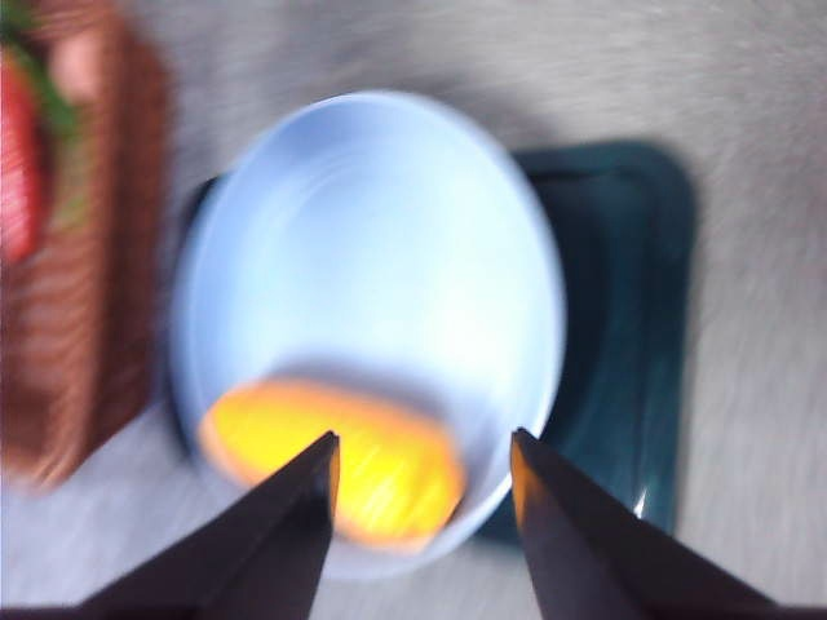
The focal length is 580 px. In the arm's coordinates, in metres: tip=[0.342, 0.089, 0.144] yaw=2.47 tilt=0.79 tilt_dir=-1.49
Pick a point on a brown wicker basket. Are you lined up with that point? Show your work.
Brown wicker basket: at (79, 304)
Spot straight below the gripper: (598, 434)
Gap right in the picture ≈ -0.240 m
Gap up in the picture ≈ 0.059 m
Picture right, in the arm's axes = (cos(yaw), sin(yaw)) = (cos(2.47), sin(2.47)) = (-0.783, 0.622)
Picture up, in the arm's axes = (-sin(yaw), cos(yaw)) = (-0.622, -0.783)
Move = gap right · picture right + gap up · picture up = -0.240 · (-0.783, 0.622) + 0.059 · (-0.622, -0.783) = (0.151, -0.195) m
New position = tip + move = (0.342, 0.089) + (0.151, -0.195) = (0.493, -0.106) m
Distance to move = √(0.151² + (-0.195)²) = 0.247 m
Lined up (within 0.02 m)? 0.247 ≥ 0.02, so no
